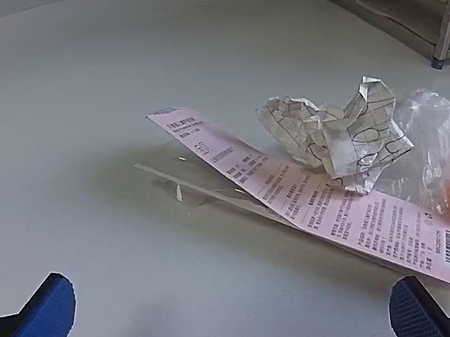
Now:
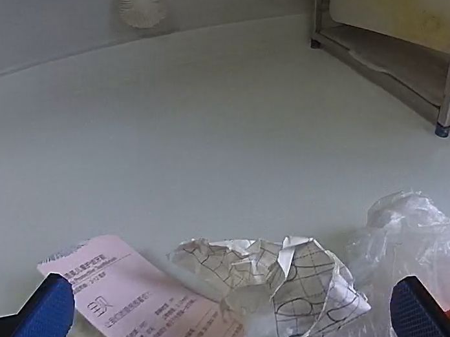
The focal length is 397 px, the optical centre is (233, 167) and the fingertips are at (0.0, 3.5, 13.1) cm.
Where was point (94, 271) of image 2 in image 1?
[191, 126]
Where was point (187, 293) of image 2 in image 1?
[259, 153]
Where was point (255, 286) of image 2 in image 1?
[335, 121]
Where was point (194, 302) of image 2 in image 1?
[267, 159]
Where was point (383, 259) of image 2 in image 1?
[411, 127]
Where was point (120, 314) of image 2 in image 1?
[219, 155]
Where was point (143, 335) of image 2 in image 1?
[240, 172]
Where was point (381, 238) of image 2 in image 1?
[409, 113]
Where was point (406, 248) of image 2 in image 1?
[427, 121]
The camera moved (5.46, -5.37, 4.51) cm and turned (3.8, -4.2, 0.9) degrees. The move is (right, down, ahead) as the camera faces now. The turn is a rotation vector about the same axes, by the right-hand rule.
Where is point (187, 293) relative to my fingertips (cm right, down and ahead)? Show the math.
Same point in image 1: (259, 153)
Lens distortion: small
Without the rotation = (259, 153) rotated by (-3.8, 4.2, -0.9) degrees = (288, 179)
Parallax in y = 179 − 293 = -114 px
Pixels from centre = 179 − 167 = 12 px
Depth = (focal length × move down − pixels from centre × move ahead) ÷ parallax = (397 × (-5.37) − 12 × 4.51) ÷ (-114) = (-2131.89 − 54.12) ÷ (-114) = -2186.01 ÷ (-114) = 19.2 cm
Right of the camera ≈ -2.3 cm
Down from the camera ≈ 6.3 cm
From the fingertips = (right, down, depth) − fingertips = (-2.3, 6.3, 19.2) − (0.0, 3.5, 13.1) = (-2.3, 2.8, 6.1) cm
Between the fingers? no
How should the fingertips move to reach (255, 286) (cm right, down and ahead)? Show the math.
Same point in image 1: (335, 121)
Lens distortion: small
Without the rotation = (335, 121) rotated by (-3.8, 4.2, -0.9) degrees = (365, 145)
Parallax in y = 145 − 286 = -141 px
Pixels from centre = 145 − 167 = -22 px
Depth = (focal length × move down − pixels from centre × move ahead) ÷ parallax = (397 × (-5.37) − (-22) × 4.51) ÷ (-141) = (-2131.89 − (-99.22)) ÷ (-141) = -2032.67 ÷ (-141) = 14.4 cm
Right of the camera = (x − centre x) × depth ÷ focal length = (255 − 233) × 14.4 ÷ 397 = 0.8 cm
Down from the camera = (y − centre y) × depth ÷ focal length = (286 − 167) × 14.4 ÷ 397 = 4.3 cm
From the fingertips = (right, down, depth) − fingertips = (0.8, 4.3, 14.4) − (0.0, 3.5, 13.1) = (0.8, 0.8, 1.3) cm
Between the fingers? maybe
